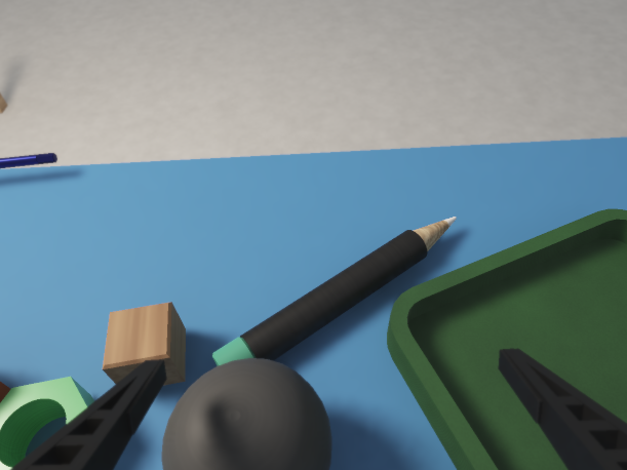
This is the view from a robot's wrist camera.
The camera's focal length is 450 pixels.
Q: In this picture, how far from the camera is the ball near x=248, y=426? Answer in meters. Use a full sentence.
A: The estimated depth of the ball near x=248, y=426 from the camera is 0.132 m.
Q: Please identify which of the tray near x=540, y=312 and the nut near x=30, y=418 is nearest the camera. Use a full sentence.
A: The tray near x=540, y=312 and the nut near x=30, y=418 differ in depth, and the closer of them is the nut.
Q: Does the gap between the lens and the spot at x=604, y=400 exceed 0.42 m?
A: no
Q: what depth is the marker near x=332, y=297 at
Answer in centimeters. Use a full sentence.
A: From the lens, the marker near x=332, y=297 is about 20.6 cm away.
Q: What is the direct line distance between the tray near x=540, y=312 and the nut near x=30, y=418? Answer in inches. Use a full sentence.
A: Going straight from the tray near x=540, y=312 to the nut near x=30, y=418 covers 8.8 in.
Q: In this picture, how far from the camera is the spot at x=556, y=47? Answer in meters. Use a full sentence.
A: From the lens, the spot at x=556, y=47 is about 2.141 m away.
